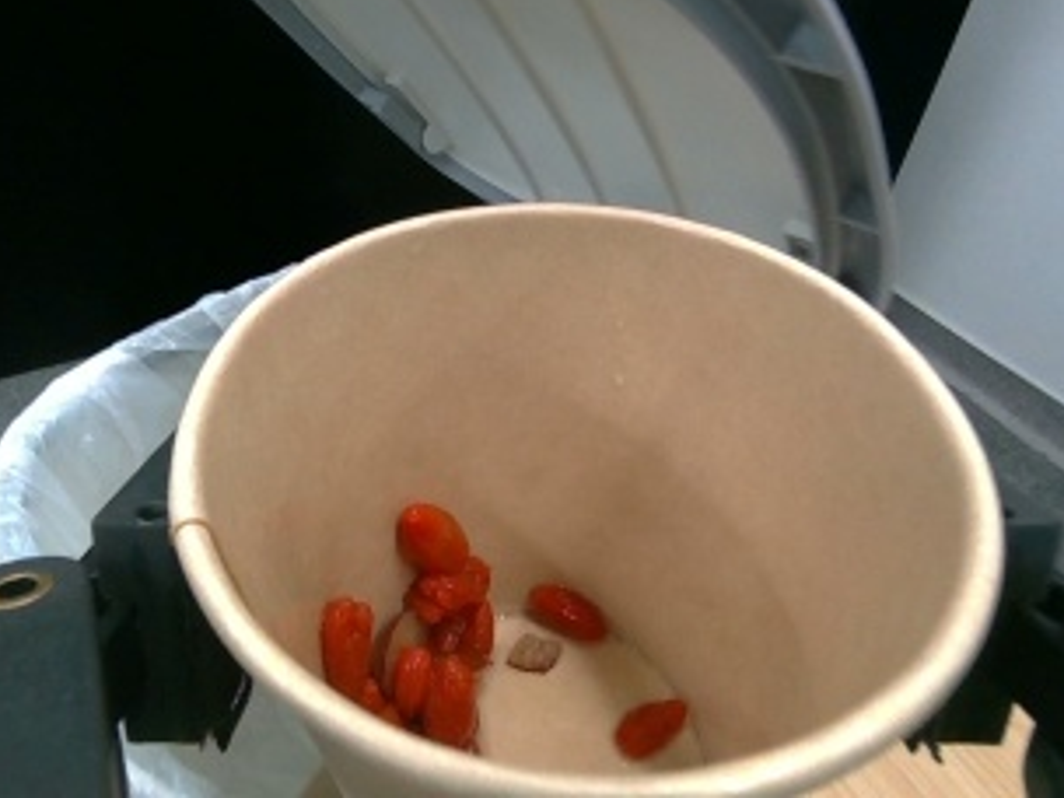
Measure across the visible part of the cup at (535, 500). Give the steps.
True span ~ 7.4 cm
Edges: (173, 500), (995, 500)
Span in the image = 995 - 173 = 822 px
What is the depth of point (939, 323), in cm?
157.2
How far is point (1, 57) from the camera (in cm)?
87.5
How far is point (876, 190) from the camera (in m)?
0.128
